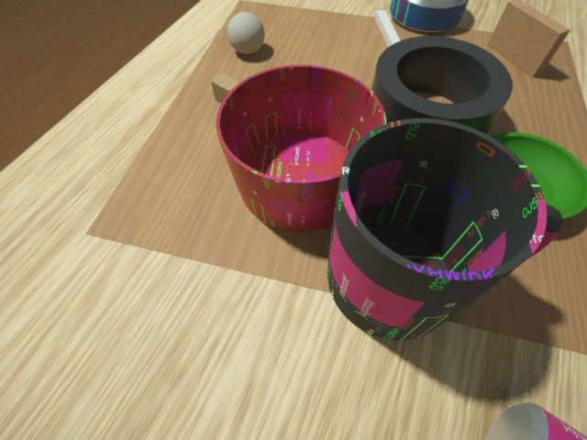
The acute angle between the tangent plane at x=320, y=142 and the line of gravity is 90°.
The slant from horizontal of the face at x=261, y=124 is 84°.
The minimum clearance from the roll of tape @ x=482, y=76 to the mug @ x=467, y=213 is 71 mm.
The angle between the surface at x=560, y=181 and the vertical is 48°.
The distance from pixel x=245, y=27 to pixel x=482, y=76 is 230 mm.
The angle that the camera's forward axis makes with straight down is 32°.
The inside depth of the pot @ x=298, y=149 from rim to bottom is 62 mm.
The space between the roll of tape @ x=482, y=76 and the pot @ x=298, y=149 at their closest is 30 mm.
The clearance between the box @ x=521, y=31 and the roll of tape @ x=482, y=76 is 80 mm.
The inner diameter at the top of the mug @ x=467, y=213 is 84 mm.
